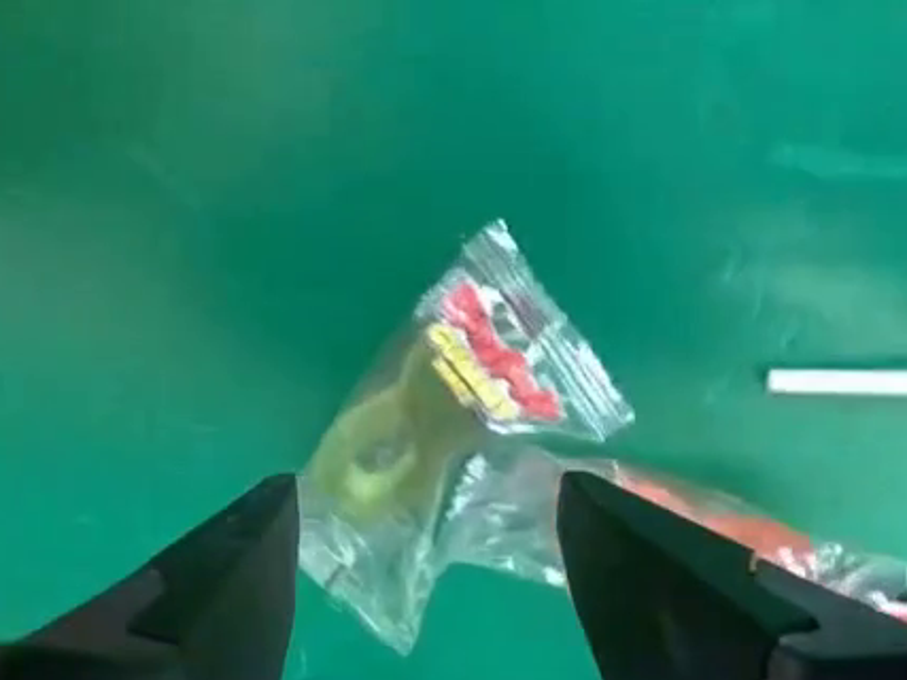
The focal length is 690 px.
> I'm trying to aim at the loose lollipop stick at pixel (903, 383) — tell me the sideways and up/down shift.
Right: 8 cm and up: 1 cm
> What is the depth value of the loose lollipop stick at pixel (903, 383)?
12 cm
